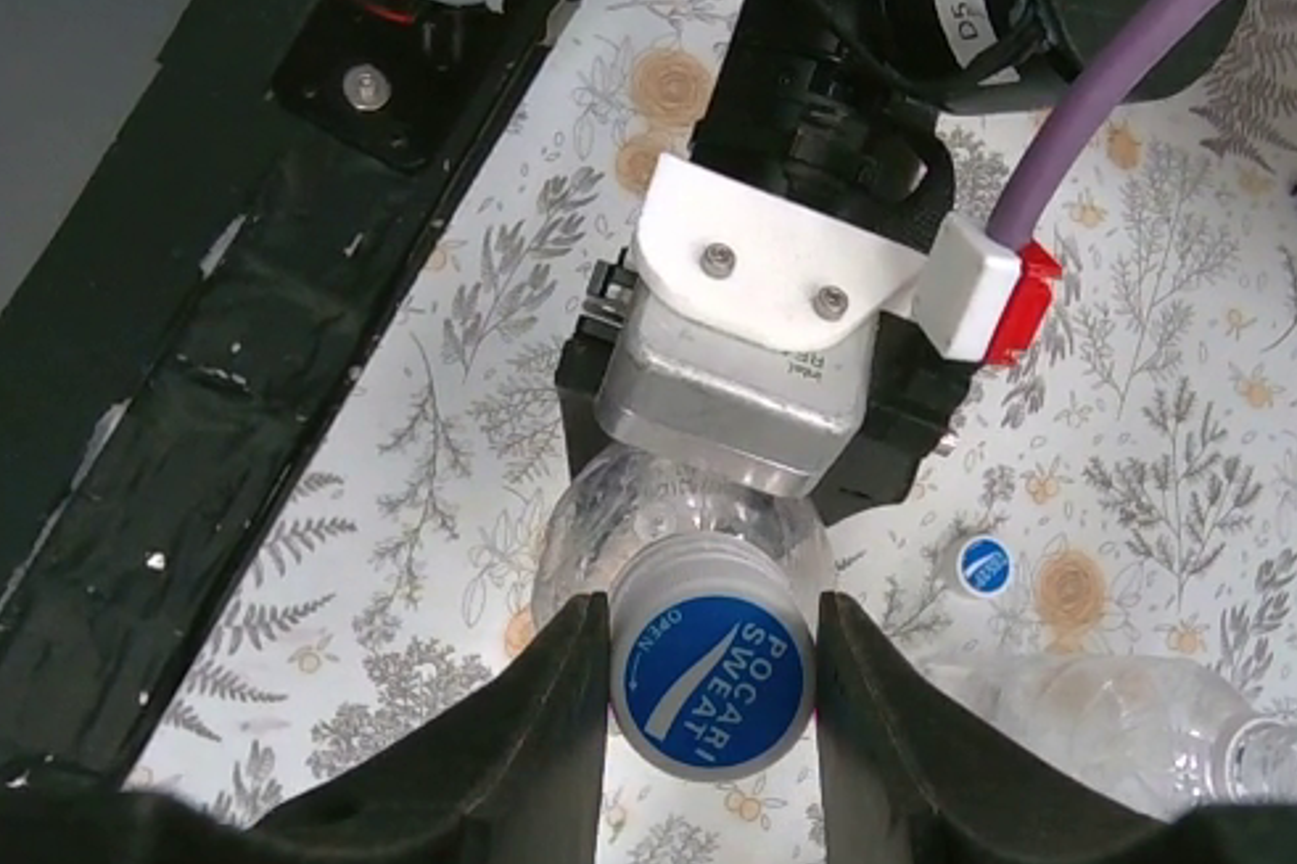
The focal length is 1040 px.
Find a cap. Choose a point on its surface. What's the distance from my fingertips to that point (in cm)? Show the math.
Where the fingertips would meet: pixel (715, 620), depth ≈ 14.9 cm
Cap: pixel (714, 667), depth ≈ 13.6 cm
Ahead = object depth - fingertip depth = 13.6 - 14.9 = -1.3 cm
Right of the fingertips ≈ 0.0 cm
Down from the fingertips ≈ 0.4 cm
Straight-line distance = √(ahead² + right² + down²) = √((-1.3)² + 0.0² + 0.4²) = 1.4 cm
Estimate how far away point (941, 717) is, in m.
0.10
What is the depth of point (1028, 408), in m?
0.51
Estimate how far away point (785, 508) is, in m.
0.18
